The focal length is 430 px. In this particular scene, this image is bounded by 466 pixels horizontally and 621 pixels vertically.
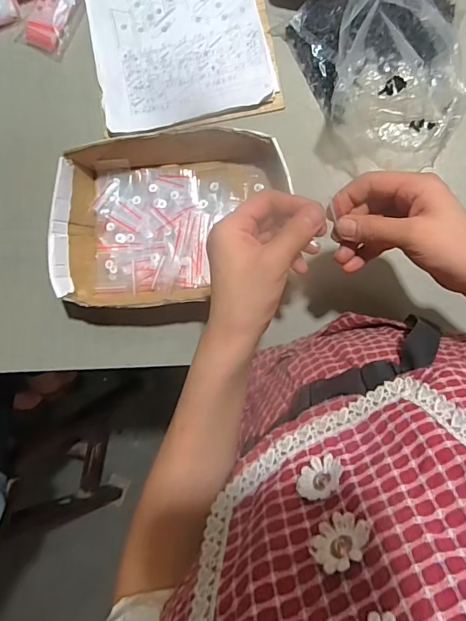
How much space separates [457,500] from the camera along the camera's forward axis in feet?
0.693

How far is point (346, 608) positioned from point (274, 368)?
22.2 cm

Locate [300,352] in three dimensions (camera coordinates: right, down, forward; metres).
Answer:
(0.066, 0.034, 0.414)

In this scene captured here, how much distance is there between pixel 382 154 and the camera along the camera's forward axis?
458 mm

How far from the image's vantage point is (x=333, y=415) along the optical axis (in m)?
0.286

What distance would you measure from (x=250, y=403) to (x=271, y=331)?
99mm

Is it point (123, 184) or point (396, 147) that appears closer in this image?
point (396, 147)

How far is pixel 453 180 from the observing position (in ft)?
1.525

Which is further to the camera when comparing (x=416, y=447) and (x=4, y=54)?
(x=4, y=54)

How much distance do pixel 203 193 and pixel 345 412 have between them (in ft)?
1.059

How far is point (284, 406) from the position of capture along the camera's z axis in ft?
1.308

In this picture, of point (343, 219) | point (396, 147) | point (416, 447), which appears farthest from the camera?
point (396, 147)

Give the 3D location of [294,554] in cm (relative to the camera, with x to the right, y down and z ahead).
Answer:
(3.3, 11.3, 23.7)

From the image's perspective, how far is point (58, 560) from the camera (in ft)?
5.462

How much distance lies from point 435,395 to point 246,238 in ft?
0.557

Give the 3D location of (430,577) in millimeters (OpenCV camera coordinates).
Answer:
(84, 106, 196)

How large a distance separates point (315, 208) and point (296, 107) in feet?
0.714

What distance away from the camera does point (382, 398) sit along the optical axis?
0.900ft

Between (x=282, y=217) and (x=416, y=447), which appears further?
(x=282, y=217)

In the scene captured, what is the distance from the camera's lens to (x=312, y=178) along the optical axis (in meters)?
0.485

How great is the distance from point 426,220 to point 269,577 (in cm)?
23.1

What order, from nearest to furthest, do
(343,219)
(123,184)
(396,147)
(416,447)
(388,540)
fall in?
(388,540)
(416,447)
(343,219)
(396,147)
(123,184)

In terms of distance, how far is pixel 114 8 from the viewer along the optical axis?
1.663 ft
